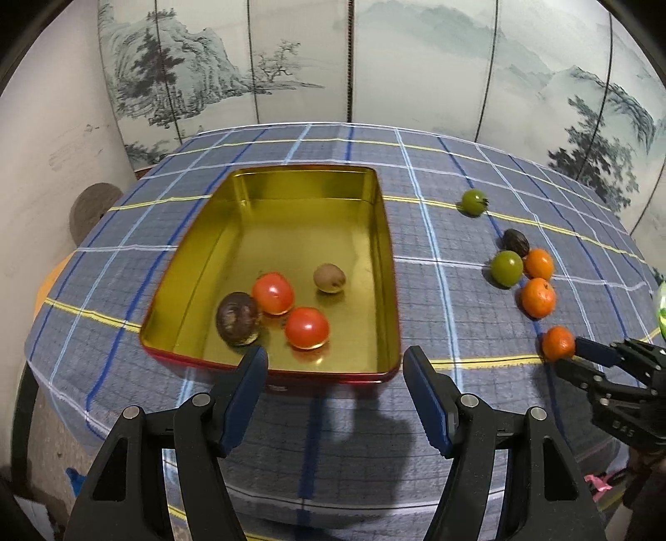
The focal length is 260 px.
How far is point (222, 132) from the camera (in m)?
0.545
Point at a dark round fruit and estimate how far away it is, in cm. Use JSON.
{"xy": [237, 318], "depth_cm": 17.6}
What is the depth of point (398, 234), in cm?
27.4
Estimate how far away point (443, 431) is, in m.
0.064
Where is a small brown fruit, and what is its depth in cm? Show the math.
Pixel: (329, 278)
Edges: (313, 275), (345, 282)
Span in the image = √((345 − 313)² + (282 − 275)²) = 33 px
True span ≈ 2.8 cm
Depth = focal length × true span / span in the image = 260 × 2.8 / 33 = 22.1 cm
